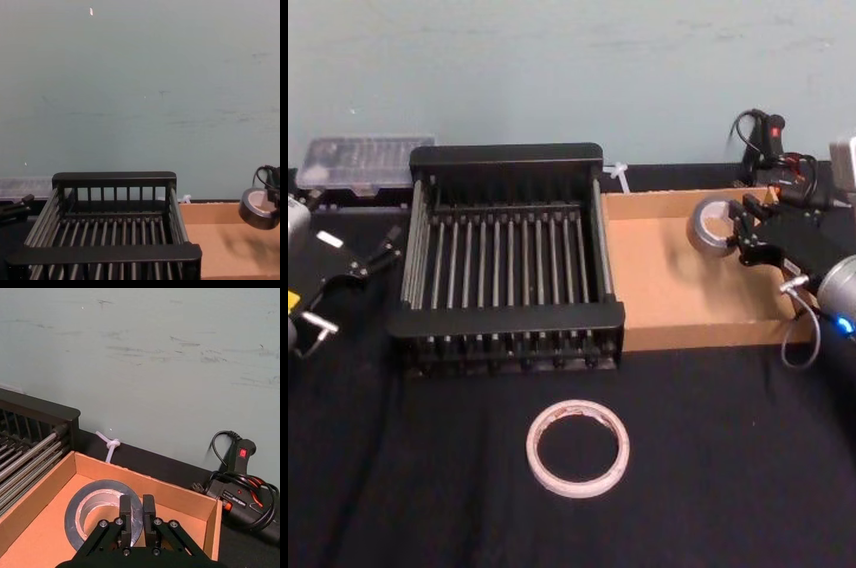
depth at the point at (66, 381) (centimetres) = 41
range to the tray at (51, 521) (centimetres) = 26
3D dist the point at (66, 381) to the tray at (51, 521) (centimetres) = 25
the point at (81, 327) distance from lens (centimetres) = 35
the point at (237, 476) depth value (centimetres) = 28
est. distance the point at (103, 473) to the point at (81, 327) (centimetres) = 22
